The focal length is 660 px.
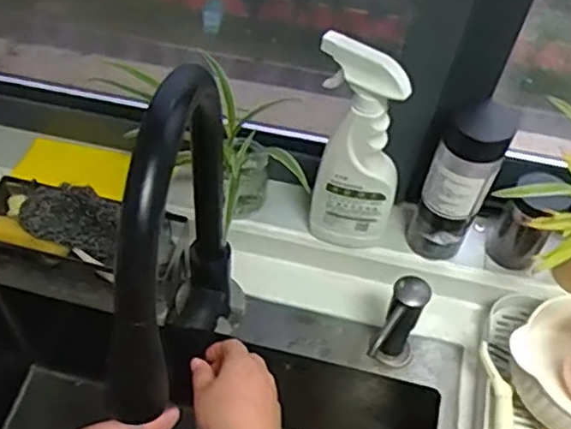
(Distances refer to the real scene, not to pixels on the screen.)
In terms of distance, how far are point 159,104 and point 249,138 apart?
0.352 metres

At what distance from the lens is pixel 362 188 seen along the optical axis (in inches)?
28.80

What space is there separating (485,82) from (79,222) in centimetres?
45.5

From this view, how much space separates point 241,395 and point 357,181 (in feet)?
1.003

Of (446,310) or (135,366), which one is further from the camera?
(446,310)

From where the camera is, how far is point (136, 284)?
0.415m

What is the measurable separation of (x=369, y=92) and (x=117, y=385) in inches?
14.41

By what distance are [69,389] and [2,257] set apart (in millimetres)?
233

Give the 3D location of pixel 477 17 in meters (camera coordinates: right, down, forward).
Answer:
(0.170, -0.173, 0.648)

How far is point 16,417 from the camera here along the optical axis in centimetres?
85.2

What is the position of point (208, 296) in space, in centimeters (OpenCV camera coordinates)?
(-8.5, 9.0, 71.2)

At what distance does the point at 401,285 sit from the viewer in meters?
0.692

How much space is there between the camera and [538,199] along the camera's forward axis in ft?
2.412

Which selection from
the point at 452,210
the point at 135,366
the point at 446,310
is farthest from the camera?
the point at 446,310

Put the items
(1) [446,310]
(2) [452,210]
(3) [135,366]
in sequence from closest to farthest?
(3) [135,366] < (2) [452,210] < (1) [446,310]

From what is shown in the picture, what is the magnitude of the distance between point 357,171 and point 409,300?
0.476ft

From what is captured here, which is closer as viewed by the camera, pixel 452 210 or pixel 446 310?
pixel 452 210

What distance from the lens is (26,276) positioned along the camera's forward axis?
772 mm

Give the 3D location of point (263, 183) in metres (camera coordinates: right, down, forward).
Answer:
(-0.029, -0.035, 0.823)

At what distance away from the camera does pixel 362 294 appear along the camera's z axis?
2.654ft

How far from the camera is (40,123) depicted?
0.881 m

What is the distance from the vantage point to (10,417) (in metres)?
0.850
